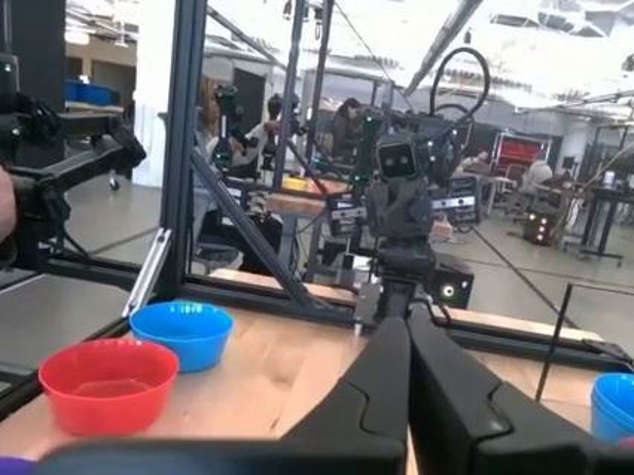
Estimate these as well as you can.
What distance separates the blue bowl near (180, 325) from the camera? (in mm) Depth: 608 mm.
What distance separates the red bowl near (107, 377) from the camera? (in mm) Depth: 494 mm.
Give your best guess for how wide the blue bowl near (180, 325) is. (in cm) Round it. Just about 10 cm.
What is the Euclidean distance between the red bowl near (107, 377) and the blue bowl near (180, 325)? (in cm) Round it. Approximately 13 cm.
